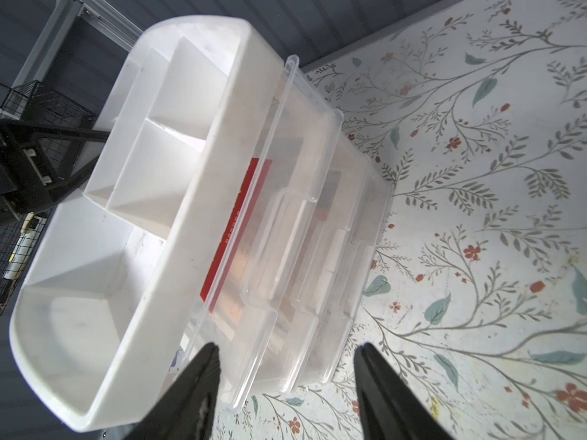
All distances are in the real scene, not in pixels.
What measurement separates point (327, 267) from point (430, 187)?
0.14m

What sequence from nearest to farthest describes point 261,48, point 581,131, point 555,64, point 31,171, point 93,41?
1. point 261,48
2. point 31,171
3. point 581,131
4. point 555,64
5. point 93,41

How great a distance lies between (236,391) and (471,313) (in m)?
0.20

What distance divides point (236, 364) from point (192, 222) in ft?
0.35

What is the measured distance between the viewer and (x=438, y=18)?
0.33 m

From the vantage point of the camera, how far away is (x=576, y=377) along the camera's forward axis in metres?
0.17

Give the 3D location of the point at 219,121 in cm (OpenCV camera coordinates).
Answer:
(-4.4, -5.5, 14.6)

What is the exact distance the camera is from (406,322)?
0.25 meters

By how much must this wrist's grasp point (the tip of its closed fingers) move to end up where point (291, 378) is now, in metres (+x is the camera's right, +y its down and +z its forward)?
(-0.001, 0.086, 0.132)

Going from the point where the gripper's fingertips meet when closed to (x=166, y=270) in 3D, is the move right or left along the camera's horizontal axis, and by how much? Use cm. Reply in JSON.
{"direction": "left", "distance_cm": 7.0}

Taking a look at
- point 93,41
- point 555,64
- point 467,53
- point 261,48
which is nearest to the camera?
point 261,48

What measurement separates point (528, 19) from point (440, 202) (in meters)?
0.20

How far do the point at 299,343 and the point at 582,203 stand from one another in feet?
0.83

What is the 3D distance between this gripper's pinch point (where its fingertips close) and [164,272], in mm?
84

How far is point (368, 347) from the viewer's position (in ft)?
0.30

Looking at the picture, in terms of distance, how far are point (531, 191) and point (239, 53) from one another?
260mm

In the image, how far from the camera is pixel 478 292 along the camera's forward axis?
0.723 ft

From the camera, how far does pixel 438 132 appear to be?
11.25 inches

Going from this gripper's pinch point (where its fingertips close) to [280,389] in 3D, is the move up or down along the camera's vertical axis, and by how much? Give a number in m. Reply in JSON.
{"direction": "down", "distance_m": 0.096}

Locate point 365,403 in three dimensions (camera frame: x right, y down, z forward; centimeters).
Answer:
(2.5, 5.9, 8.7)

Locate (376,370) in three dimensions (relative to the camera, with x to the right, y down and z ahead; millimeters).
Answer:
(26, 44, 78)

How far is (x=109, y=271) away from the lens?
235 mm

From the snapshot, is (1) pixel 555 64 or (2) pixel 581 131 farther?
(1) pixel 555 64

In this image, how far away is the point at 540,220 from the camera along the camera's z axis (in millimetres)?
207

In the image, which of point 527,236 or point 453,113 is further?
point 453,113

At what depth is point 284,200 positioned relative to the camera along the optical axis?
0.20 metres
